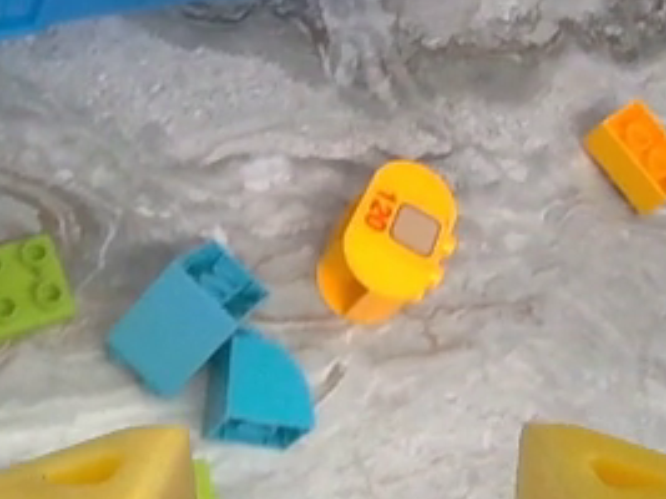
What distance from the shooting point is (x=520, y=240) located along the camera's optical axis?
0.448 m

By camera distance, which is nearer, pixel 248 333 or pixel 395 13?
pixel 248 333

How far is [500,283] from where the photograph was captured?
435mm

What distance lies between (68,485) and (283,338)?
30.6 centimetres

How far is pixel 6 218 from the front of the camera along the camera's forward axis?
1.199 feet

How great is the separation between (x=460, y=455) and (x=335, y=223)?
4.13 inches

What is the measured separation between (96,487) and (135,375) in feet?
0.942

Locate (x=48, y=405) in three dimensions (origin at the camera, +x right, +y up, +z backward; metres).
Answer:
(-0.097, -0.052, -0.345)

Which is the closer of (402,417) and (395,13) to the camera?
(402,417)

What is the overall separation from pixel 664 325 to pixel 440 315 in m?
0.116

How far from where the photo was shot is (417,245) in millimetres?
389

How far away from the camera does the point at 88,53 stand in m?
0.406

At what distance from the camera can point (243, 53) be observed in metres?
0.435

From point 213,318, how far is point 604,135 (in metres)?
0.232

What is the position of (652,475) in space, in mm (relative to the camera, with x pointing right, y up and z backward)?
(25, -18, -81)

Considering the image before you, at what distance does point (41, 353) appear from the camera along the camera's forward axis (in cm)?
35.1

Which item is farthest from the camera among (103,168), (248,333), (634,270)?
(634,270)

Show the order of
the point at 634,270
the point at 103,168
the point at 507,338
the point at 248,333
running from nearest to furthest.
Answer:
1. the point at 248,333
2. the point at 103,168
3. the point at 507,338
4. the point at 634,270

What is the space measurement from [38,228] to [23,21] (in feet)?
0.260

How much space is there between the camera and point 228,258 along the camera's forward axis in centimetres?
38.0

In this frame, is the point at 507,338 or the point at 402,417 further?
the point at 507,338

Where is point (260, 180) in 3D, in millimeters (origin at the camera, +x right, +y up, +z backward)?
(-30, 29, -412)

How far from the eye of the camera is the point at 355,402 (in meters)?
0.387
